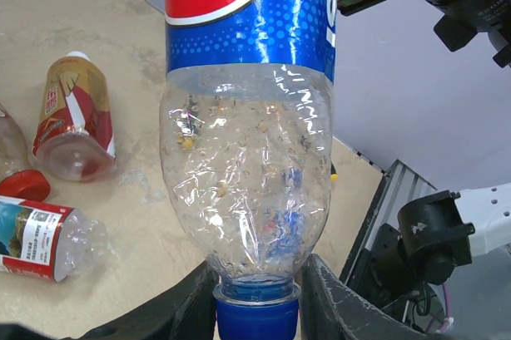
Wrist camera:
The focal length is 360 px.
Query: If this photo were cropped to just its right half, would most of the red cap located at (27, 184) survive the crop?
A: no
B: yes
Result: A
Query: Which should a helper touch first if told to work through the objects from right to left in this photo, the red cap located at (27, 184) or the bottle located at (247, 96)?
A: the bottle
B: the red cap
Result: A
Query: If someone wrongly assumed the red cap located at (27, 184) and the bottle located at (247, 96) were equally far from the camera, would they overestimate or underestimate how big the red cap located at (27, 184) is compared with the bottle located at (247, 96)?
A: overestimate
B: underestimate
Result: B
